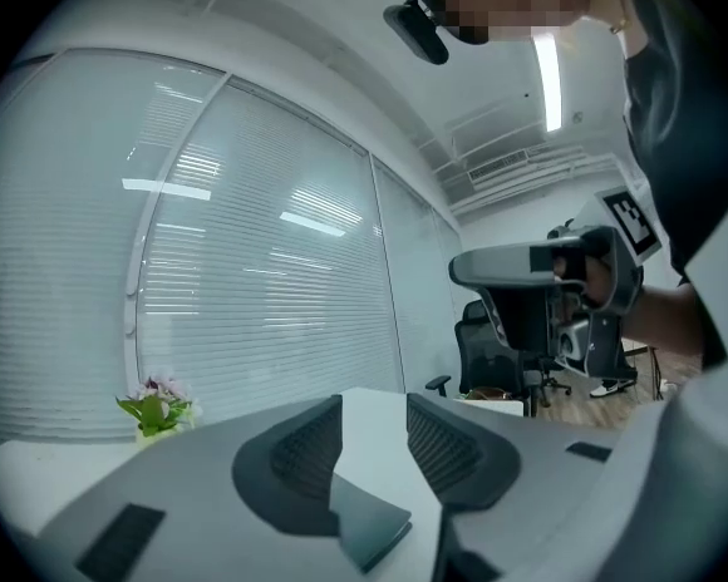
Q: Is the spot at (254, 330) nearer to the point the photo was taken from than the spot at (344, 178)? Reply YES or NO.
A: YES.
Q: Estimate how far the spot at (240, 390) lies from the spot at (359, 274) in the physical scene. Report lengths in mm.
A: 680
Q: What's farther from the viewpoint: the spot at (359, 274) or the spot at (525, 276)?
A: spot at (359, 274)
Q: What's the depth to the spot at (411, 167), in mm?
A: 1800
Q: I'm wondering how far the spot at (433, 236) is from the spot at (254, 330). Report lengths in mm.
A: 1773
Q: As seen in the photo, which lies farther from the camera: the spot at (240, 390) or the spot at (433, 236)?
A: spot at (433, 236)
